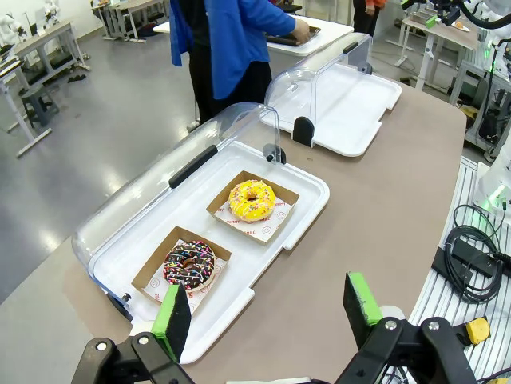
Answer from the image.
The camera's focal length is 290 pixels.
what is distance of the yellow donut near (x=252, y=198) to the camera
Looking through the camera, the yellow donut near (x=252, y=198) is about 0.583 m away.
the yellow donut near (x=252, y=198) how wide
The real-world width of the yellow donut near (x=252, y=198) is close to 0.092 m.
